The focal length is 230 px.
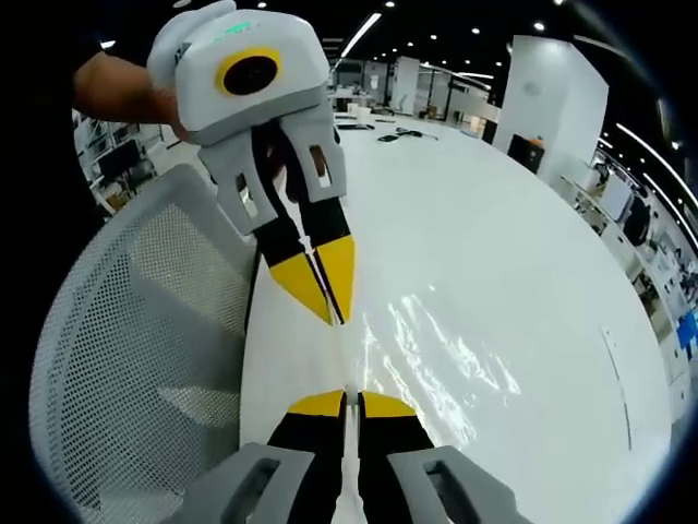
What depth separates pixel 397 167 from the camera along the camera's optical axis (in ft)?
1.76

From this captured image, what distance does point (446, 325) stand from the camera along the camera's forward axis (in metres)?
0.24

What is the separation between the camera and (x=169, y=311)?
159mm

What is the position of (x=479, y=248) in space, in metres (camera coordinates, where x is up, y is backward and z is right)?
(0.058, -0.345, 0.220)

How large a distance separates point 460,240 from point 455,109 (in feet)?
21.36

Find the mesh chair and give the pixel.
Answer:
(142, 328)

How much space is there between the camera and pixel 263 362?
0.20m

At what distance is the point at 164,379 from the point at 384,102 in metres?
6.52

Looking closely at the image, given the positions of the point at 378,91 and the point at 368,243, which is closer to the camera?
the point at 368,243

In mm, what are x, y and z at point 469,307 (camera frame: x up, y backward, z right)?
(-31, -263, 151)

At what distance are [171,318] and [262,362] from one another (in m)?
0.10

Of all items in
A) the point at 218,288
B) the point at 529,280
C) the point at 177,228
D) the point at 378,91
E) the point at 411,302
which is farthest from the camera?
the point at 378,91

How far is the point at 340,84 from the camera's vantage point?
4185mm

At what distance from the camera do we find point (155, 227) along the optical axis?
16.3 cm

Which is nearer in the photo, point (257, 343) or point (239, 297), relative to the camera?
point (257, 343)

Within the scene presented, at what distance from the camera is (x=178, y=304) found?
0.562 ft

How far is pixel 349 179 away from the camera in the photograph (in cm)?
46.1

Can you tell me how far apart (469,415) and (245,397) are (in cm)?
21.3
